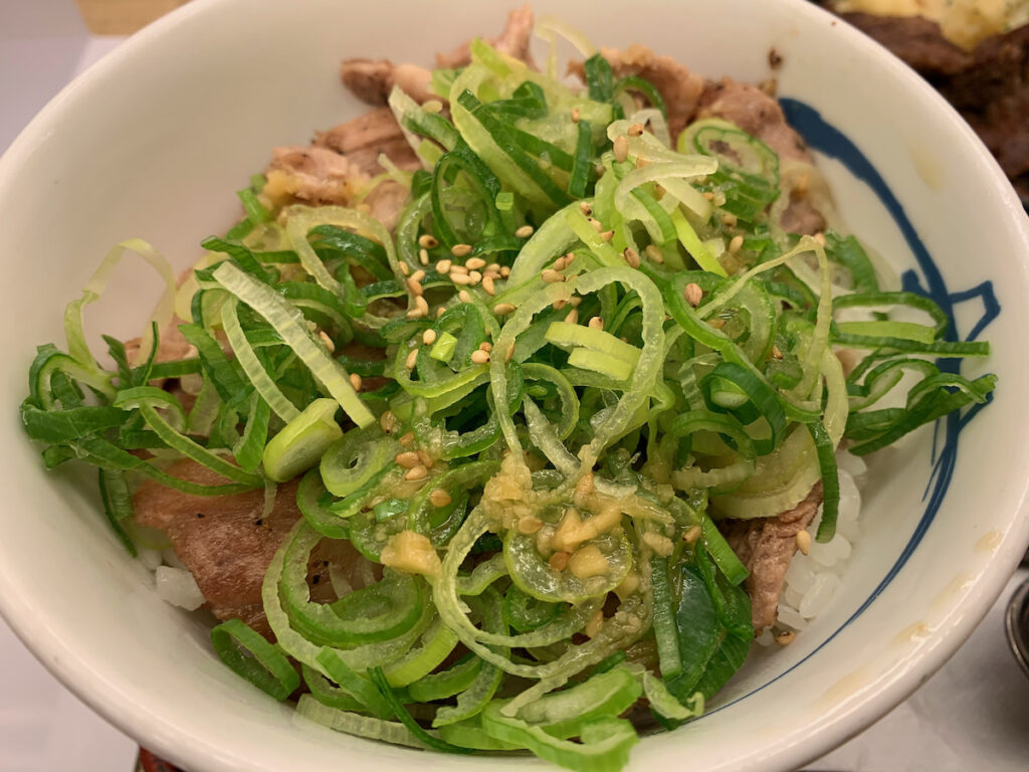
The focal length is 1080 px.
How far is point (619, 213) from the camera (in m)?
0.17
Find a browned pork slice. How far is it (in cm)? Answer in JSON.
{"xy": [233, 543], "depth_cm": 16.8}
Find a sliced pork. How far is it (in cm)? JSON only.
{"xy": [770, 554], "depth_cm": 16.2}
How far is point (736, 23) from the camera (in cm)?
21.4
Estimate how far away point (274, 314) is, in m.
0.16
